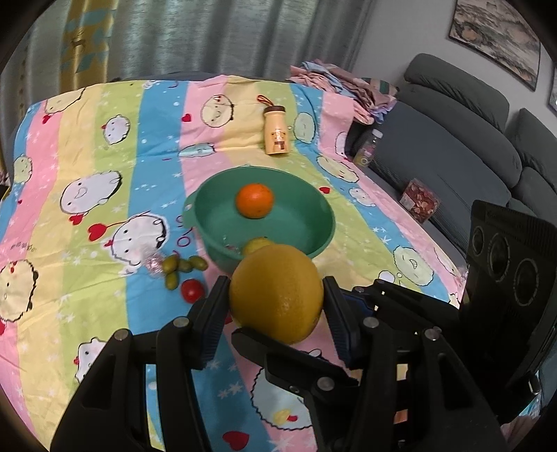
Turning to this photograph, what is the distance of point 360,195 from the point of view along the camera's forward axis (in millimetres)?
567

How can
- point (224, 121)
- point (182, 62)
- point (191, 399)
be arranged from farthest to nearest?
point (182, 62)
point (224, 121)
point (191, 399)

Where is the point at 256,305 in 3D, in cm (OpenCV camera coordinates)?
(-1.1, 3.7, 9.5)

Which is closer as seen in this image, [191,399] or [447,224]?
[191,399]

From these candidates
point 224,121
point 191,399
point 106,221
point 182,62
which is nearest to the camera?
point 191,399

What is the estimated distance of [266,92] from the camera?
553 mm

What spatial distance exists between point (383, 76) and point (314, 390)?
149.2cm

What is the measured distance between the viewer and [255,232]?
1.188ft

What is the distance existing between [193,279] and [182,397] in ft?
0.747

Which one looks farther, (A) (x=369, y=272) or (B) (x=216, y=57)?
(B) (x=216, y=57)

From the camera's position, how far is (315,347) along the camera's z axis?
236 millimetres

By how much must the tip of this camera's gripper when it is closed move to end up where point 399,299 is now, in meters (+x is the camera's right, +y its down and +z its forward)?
(0.087, 0.018, 0.000)

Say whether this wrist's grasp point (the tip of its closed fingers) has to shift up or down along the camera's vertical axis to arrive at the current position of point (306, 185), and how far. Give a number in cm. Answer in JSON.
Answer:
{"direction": "up", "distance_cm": 10.7}

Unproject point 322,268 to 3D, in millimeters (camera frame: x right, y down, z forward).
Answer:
(70, 66, 335)

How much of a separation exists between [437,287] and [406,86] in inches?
38.08

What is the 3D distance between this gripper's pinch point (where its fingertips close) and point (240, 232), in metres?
0.235

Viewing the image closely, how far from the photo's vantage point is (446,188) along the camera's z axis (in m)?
0.571

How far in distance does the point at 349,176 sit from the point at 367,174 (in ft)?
0.470

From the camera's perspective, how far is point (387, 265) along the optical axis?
14.90 inches

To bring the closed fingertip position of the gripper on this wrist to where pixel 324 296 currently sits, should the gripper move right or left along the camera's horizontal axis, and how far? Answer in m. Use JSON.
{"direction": "right", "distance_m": 0.024}

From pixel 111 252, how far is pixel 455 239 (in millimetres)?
930

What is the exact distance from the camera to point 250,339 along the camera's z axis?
0.085m

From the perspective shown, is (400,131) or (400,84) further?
(400,84)

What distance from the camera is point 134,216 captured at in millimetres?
317

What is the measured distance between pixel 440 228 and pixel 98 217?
3.153 feet

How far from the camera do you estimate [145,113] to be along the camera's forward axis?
1.316 feet

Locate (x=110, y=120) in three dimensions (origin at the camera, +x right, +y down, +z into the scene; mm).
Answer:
(-420, -267, 356)
